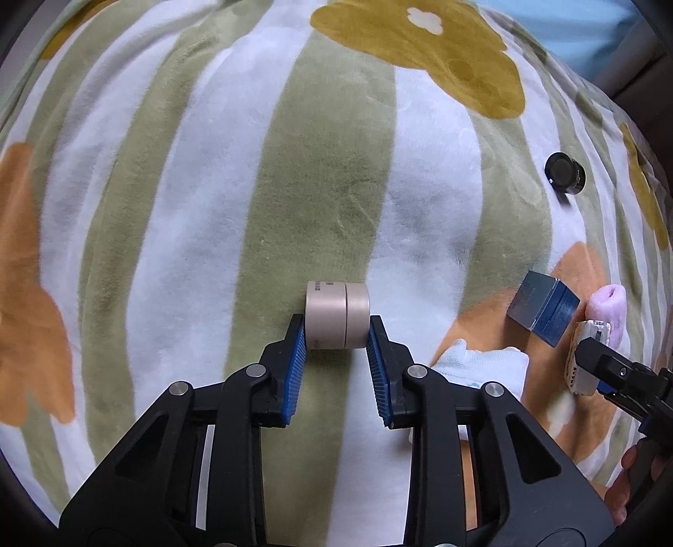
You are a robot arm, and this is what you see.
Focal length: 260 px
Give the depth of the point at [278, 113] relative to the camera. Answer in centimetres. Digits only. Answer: 11.1
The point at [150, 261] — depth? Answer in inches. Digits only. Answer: 3.8
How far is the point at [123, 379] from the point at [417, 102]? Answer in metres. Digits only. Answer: 0.208
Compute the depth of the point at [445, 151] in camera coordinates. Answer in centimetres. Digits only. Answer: 11.6
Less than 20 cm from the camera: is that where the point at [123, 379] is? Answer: yes
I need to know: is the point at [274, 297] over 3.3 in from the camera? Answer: yes
